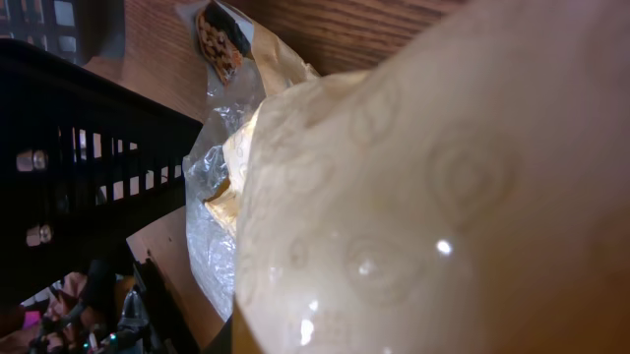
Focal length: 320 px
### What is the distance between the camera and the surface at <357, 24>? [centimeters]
12 cm.

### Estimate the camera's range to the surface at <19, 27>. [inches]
11 in.

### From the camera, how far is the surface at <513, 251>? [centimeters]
8 cm.

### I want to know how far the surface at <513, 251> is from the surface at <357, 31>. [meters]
0.09 m.

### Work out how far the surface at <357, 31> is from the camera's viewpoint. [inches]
5 in.

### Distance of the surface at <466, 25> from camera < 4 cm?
No.

